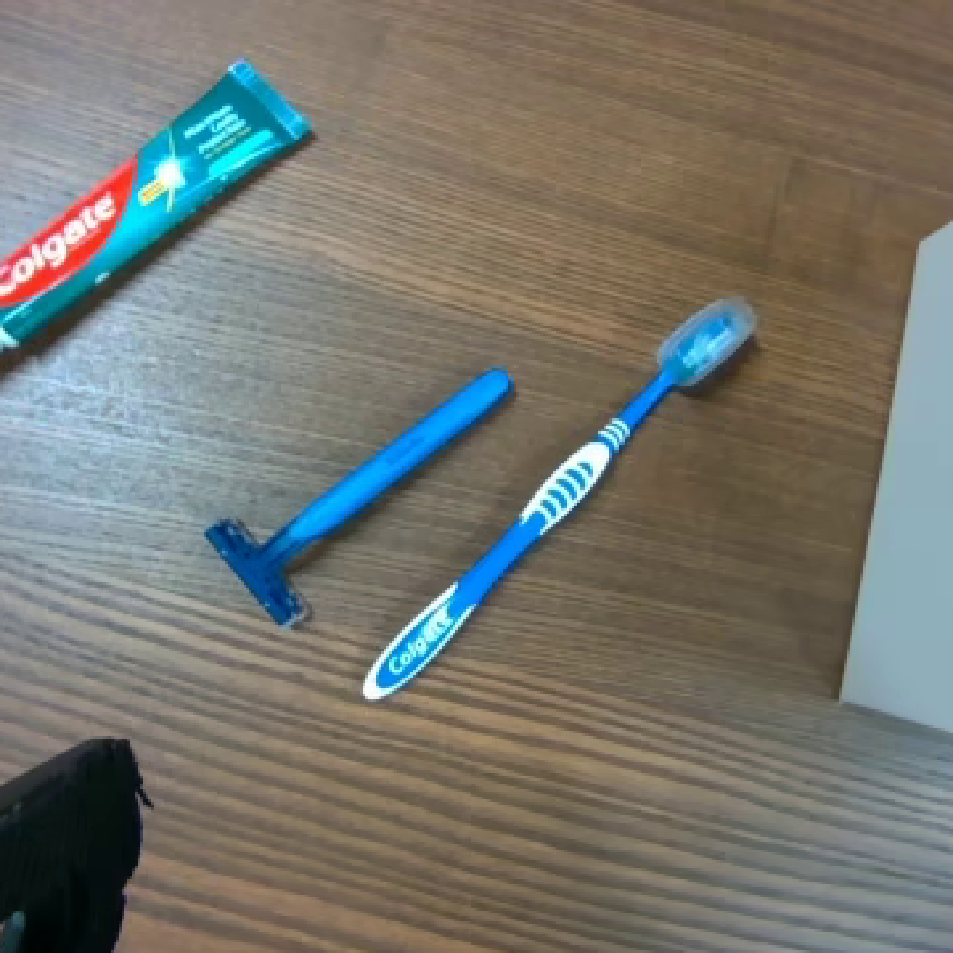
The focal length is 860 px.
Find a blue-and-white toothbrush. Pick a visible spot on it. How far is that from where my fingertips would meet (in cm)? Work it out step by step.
Where the fingertips would meet: at (548, 783), depth ≈ 9.5 cm
Blue-and-white toothbrush: at (718, 329), depth ≈ 30.4 cm
Ahead = object depth − fingertip depth = 30.4 − 9.5 = 20.9 cm
Right of the fingertips ≈ 5.8 cm
Down from the fingertips ≈ -8.7 cm
Total distance = √(ahead² + right² + down²) = √(20.9² + 5.8² + (-8.7)²) = 23.4 cm
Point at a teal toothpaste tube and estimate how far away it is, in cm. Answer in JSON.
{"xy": [242, 128], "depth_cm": 29.5}
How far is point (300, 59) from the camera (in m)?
0.311
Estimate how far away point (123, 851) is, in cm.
9.3
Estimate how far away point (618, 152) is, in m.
0.327
